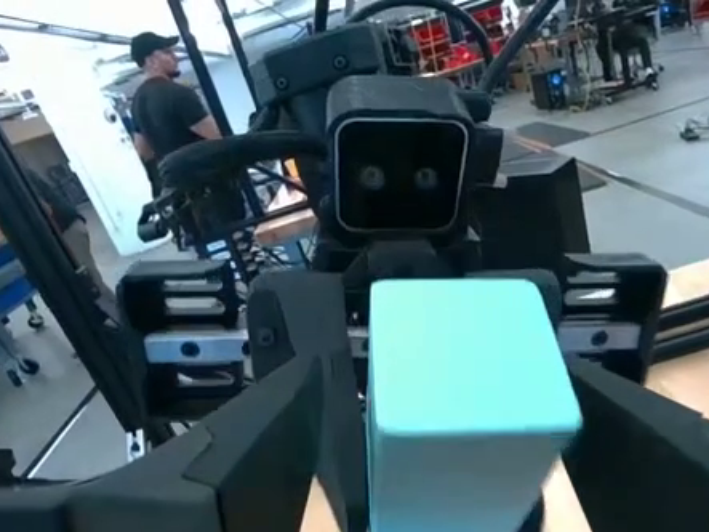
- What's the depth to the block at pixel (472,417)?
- 7.1 cm
